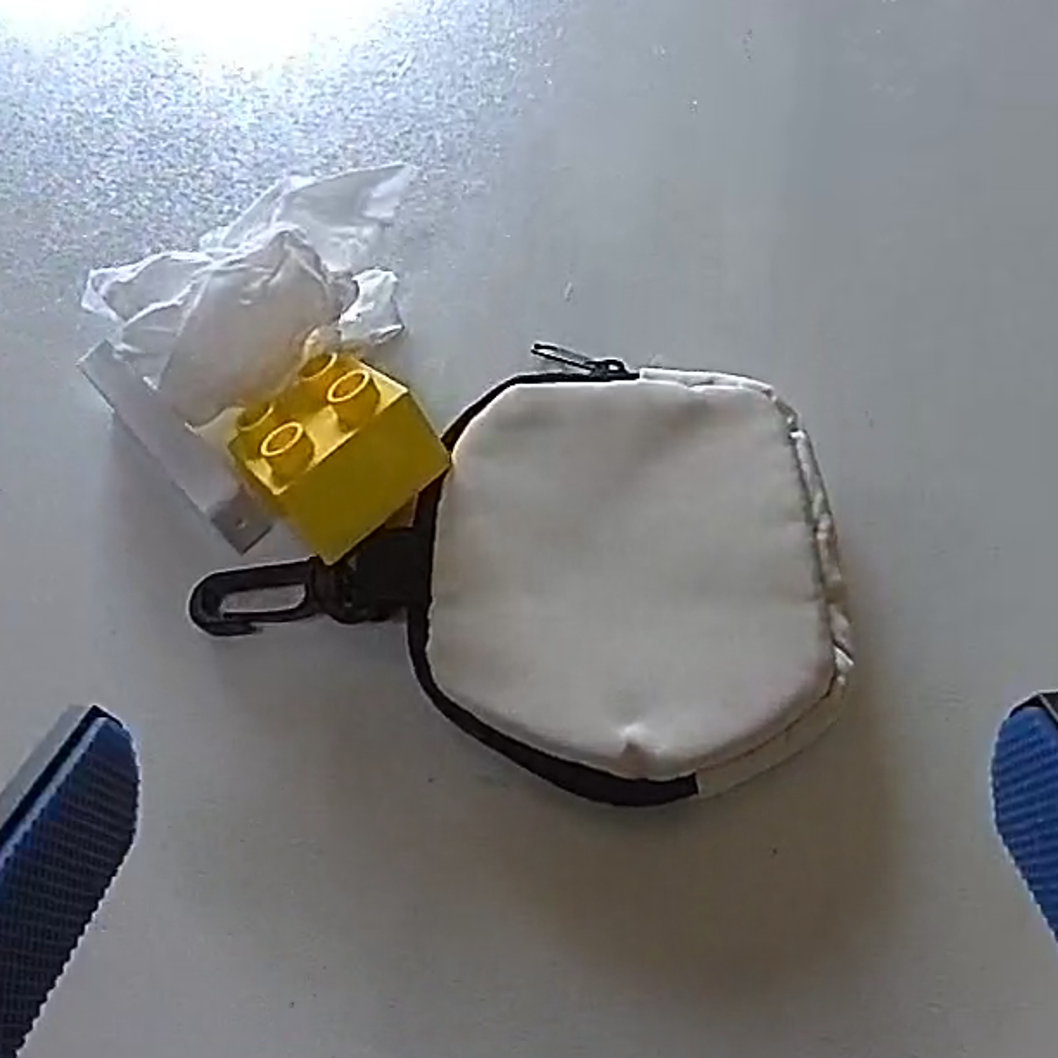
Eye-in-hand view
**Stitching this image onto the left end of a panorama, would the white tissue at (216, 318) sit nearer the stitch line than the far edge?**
No

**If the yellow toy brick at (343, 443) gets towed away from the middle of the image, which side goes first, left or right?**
Left

